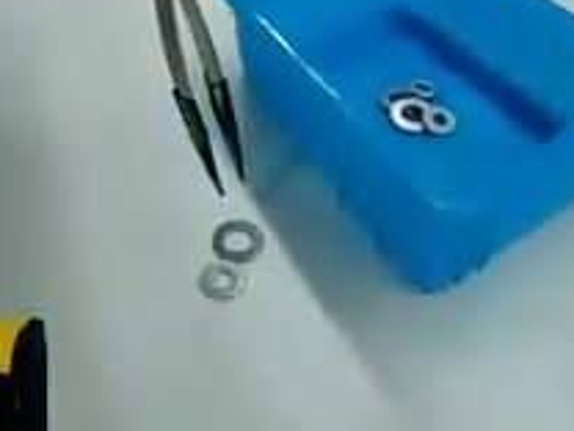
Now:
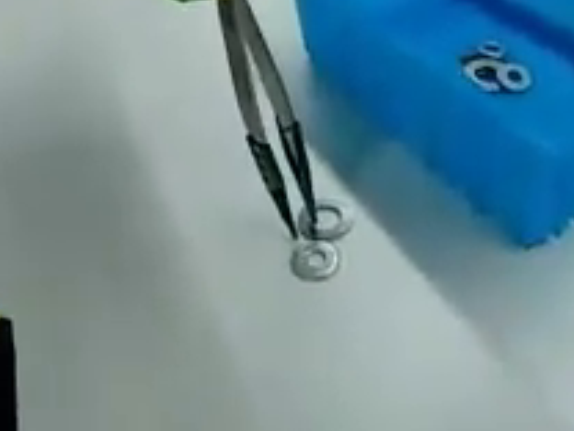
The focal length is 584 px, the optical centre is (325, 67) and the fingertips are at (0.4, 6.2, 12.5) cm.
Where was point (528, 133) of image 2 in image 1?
[431, 189]
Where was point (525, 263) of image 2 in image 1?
[423, 307]
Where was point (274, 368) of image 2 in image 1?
[173, 380]
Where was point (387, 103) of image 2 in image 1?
[310, 131]
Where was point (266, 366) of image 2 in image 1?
[169, 379]
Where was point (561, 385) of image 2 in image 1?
[455, 426]
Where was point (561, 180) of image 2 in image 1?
[463, 233]
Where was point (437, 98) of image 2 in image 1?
[356, 135]
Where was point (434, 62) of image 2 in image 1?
[360, 97]
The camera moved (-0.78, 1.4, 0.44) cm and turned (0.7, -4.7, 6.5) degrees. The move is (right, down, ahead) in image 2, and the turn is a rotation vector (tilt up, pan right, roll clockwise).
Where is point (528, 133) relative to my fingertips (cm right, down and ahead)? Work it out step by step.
Same point in image 1: (431, 189)
Lens distortion: small
With the camera's turn undone = (431, 189) rotated by (-0.7, 4.7, -6.5) degrees = (496, 183)
Disparity in y = 183 - 133 = 50 px
Pixels from centre = 183 - 67 = 116 px
Depth = (focal length * move down - pixels from centre * move ahead) / disparity = (584 * 1.4 - 116 * 0.44) / 50 = (817.6 - 51.04) / 50 = 766.56 / 50 = 15.3 cm
Right of the camera: about 5.6 cm
Down from the camera: about 1.8 cm
Offset = (right, down, depth) - fingertips = (5.6, 1.8, 15.3) - (0.4, 6.2, 12.5) = (5.2, -4.4, 2.8) cm
Between the fingers? no
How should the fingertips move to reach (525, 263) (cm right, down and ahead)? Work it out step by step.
Same point in image 1: (423, 307)
Lens distortion: large, but it has little effect on this depth
With the camera's turn undone = (423, 307) rotated by (-0.7, 4.7, -6.5) degrees = (501, 304)
Disparity in y = 304 - 263 = 41 px
Pixels from centre = 304 - 67 = 237 px
Depth = (focal length * move down - pixels from centre * move ahead) / disparity = (584 * 1.4 - 237 * 0.44) / 41 = (817.6 - 104.28) / 41 = 713.32 / 41 = 17.4 cm
Right of the camera: about 6.5 cm
Down from the camera: about 6.4 cm
Offset = (right, down, depth) - fingertips = (6.5, 6.4, 17.4) - (0.4, 6.2, 12.5) = (6.1, 0.2, 4.9) cm
Between the fingers? no
